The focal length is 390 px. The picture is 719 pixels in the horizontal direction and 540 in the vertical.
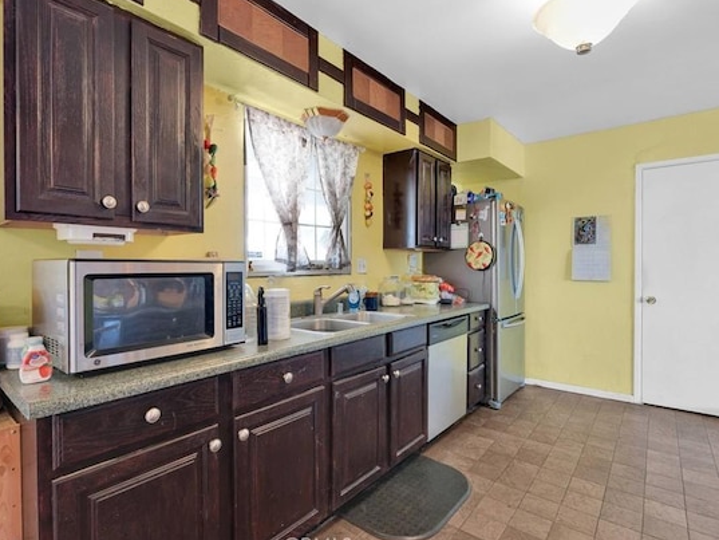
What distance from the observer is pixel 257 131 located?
7.12 feet

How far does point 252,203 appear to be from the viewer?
87.3 inches

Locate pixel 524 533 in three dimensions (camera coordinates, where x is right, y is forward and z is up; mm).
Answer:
(737, 1753, -1184)

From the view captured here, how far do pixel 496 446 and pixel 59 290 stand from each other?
2539mm

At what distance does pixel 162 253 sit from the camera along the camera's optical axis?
1748 mm

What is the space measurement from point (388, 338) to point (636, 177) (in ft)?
9.17

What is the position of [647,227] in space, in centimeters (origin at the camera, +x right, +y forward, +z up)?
(243, 332, 36)

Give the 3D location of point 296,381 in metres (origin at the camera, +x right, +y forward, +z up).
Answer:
(-0.26, 1.58, -0.45)

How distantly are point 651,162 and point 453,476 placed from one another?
303 cm

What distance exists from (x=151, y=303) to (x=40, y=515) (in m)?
0.60

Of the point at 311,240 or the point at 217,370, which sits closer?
the point at 217,370

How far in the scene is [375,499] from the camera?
1.99 meters

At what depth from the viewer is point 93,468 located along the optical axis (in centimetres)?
102

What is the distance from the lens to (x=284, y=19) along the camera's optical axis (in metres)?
1.80

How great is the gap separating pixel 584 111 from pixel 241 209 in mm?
2806

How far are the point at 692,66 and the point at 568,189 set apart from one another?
138 cm

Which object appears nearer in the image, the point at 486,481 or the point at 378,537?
the point at 378,537

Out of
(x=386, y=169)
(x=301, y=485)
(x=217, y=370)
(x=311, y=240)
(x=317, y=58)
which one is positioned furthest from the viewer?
(x=386, y=169)

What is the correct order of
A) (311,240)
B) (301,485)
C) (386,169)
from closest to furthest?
(301,485)
(311,240)
(386,169)

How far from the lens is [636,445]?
103 inches

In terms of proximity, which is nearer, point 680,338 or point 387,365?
point 387,365

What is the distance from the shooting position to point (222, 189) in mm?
2020

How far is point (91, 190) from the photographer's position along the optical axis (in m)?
1.27
